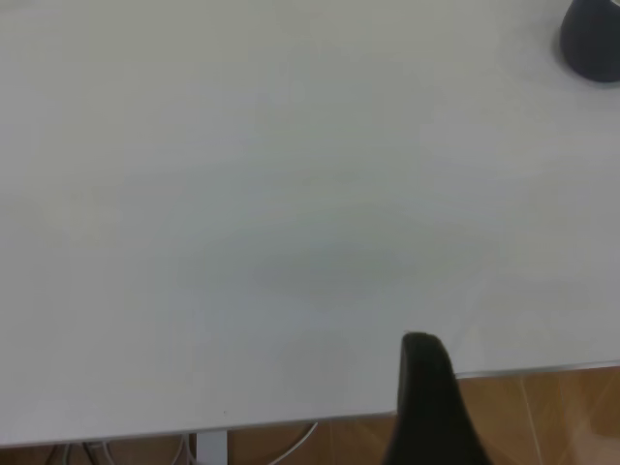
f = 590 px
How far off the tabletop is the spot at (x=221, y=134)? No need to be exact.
Roughly 0 cm
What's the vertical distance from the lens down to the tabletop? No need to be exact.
Roughly 45 cm
